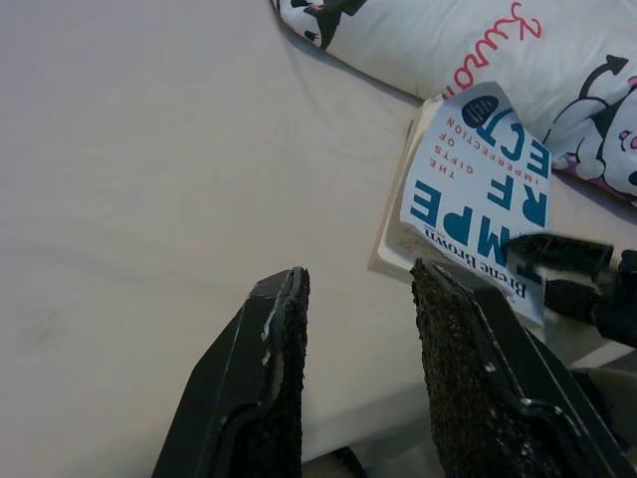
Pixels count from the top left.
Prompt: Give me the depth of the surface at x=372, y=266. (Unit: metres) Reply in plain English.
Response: The camera is 0.323 meters from the surface at x=372, y=266.

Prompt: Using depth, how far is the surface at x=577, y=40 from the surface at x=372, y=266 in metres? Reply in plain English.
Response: ~0.284 meters

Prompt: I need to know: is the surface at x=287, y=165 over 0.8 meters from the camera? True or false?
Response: False

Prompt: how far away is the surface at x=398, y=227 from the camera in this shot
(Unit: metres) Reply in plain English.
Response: Roughly 0.326 meters from the viewpoint.

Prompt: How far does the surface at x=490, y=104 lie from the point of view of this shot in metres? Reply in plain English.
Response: 0.355 meters or so.

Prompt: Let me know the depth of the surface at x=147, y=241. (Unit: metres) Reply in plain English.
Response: Estimated at 0.313 meters.

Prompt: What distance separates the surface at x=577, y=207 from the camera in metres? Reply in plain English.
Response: The depth is 0.379 meters.

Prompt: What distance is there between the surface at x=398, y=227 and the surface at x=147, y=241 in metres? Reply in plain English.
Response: My estimate is 0.196 meters.

